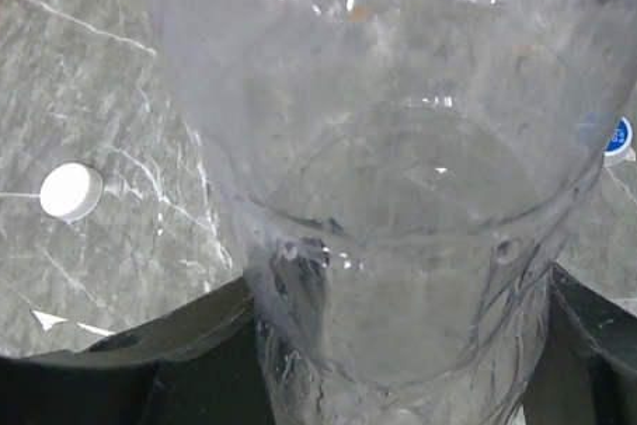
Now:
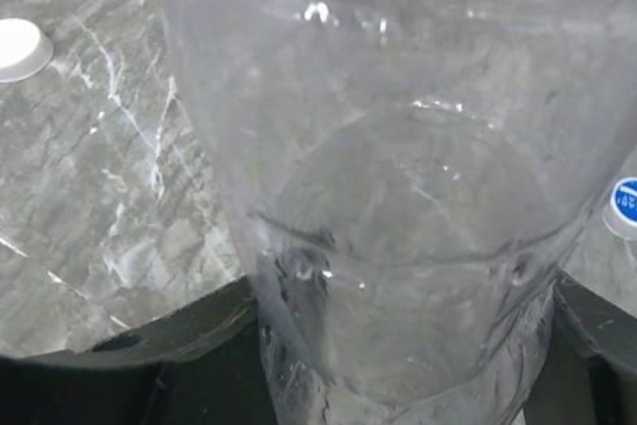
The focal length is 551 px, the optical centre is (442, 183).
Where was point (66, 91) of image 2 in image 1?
[127, 208]
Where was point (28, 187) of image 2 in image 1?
[135, 293]
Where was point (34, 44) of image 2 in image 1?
[87, 180]
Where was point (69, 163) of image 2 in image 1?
[155, 264]
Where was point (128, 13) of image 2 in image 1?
[142, 122]
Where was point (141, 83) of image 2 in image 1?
[177, 179]
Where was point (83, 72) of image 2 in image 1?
[131, 187]
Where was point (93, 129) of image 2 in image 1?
[160, 231]
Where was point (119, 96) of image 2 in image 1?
[167, 196]
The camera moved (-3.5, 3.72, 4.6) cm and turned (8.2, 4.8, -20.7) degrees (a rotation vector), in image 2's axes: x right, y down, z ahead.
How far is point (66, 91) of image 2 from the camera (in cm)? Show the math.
In image 1: (127, 208)
Lens distortion: small
With the camera's turn undone = (127, 208) rotated by (-8.2, -4.8, 20.7) degrees = (61, 161)
Disparity in y = 161 - 91 = 70 px
Pixels from centre = 161 - 183 = -22 px
Depth = (focal length × move down - pixels from centre × move ahead) / disparity = (551 × 3.72 - (-22) × 4.6) / 70 = (2049.72 - (-101.2)) / 70 = 2150.92 / 70 = 30.7 cm
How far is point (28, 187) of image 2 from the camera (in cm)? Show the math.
In image 1: (135, 293)
Lens distortion: too large to triangulate
Depth by eye ≈ 27.8 cm
